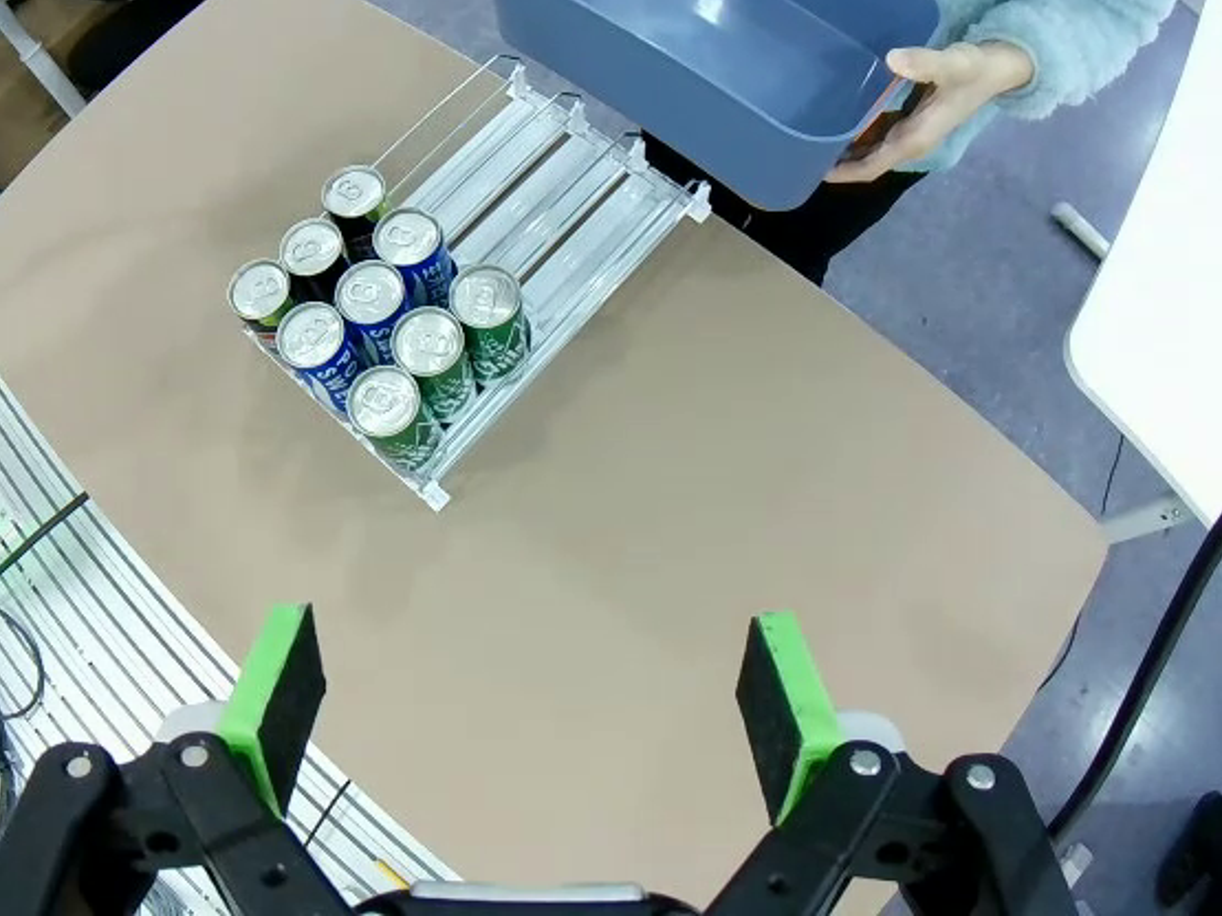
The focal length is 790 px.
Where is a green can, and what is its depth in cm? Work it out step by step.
Location: (428, 342)
Opposite edges: (415, 377), (464, 343)
Apparent size = sqrt((464 - 415)^2 + (377 - 343)^2) = 60 px
Real size ≈ 4.1 cm
Depth = focal length * real size / apparent size = 790 * 4.1 / 60 = 54.0 cm
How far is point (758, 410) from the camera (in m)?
0.663
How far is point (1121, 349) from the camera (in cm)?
65.6
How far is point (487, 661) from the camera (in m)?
0.617
